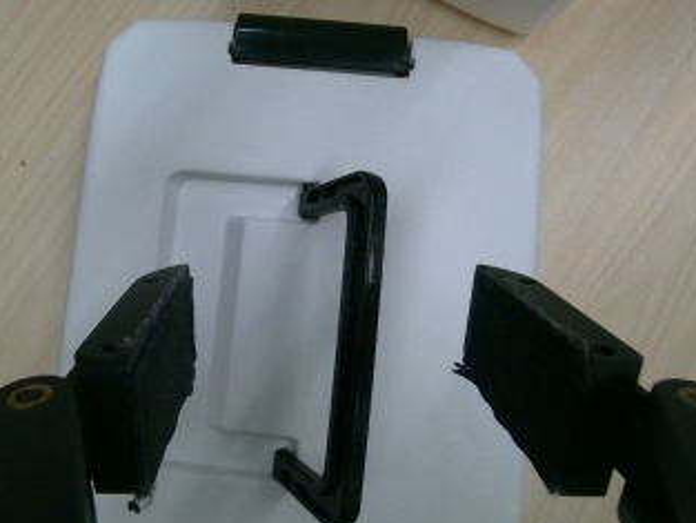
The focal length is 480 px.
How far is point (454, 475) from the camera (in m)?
0.176
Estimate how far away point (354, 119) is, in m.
0.185
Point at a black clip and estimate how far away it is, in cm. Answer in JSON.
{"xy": [281, 41], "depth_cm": 18.5}
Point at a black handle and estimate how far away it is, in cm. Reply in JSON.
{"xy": [352, 194], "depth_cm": 15.0}
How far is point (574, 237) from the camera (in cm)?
20.6
